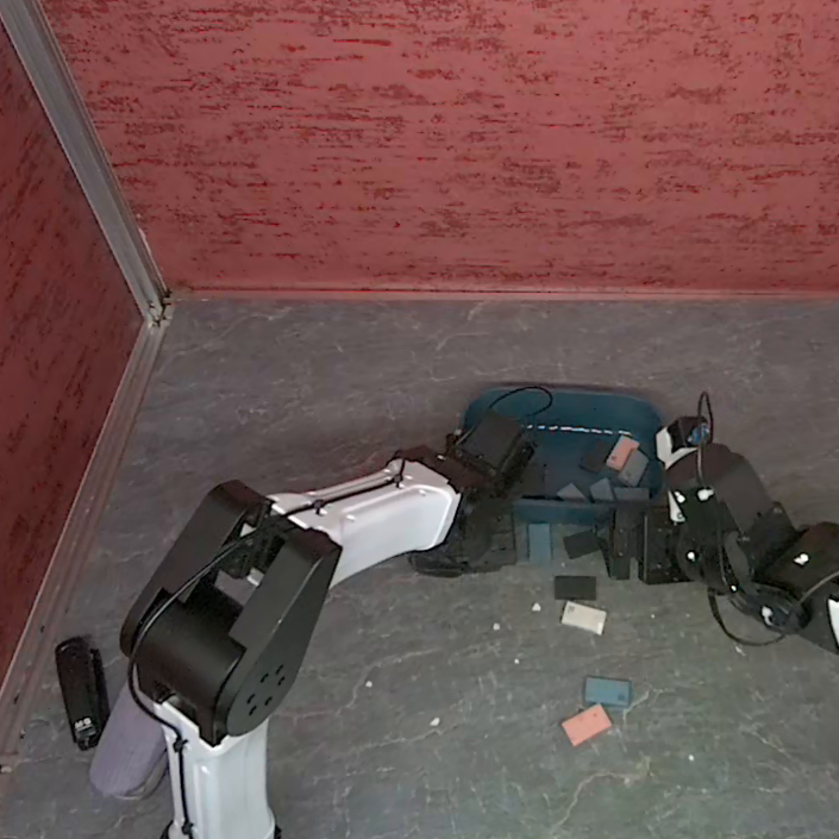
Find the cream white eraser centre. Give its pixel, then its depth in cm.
(581, 614), 93.0 cm
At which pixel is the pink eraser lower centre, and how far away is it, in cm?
(593, 722), 85.4 cm
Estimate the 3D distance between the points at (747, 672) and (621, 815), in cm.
19.7
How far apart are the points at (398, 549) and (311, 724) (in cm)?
33.3
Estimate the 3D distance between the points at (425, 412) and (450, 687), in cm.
35.7
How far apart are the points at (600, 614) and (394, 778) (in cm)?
26.3
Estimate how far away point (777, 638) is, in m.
0.611
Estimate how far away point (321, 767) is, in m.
0.836
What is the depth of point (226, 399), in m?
1.120
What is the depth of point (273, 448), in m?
1.077
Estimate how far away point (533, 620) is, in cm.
93.1
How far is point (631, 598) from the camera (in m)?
0.946
